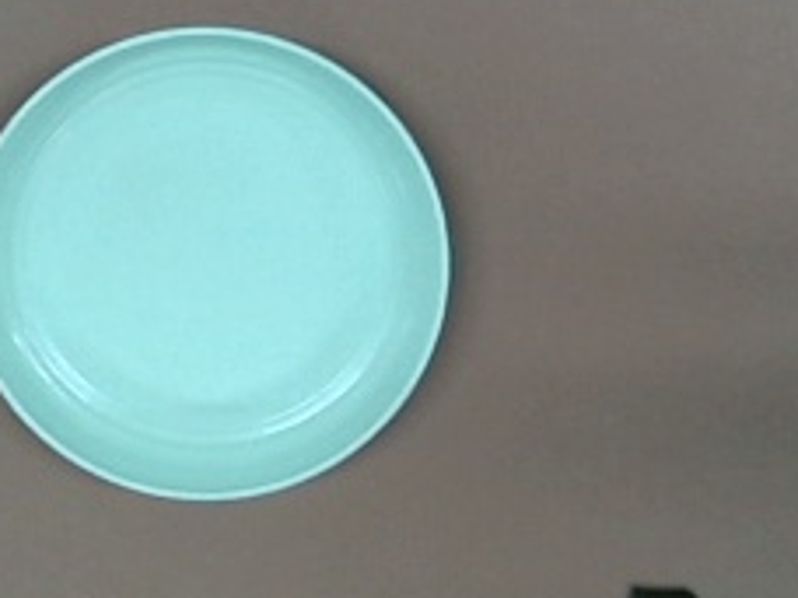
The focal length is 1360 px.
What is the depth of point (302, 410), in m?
0.578
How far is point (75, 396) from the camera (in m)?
0.576
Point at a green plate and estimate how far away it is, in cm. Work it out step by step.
Location: (211, 260)
Endpoints: (35, 93), (377, 434)
Span in the image = √((377 − 35)² + (434 − 93)²) = 483 px
Physical span ≈ 20.0 cm
Depth = focal length × physical span / span in the image = 1360 × 20.0 / 483 = 56.3 cm
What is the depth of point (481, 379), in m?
0.587
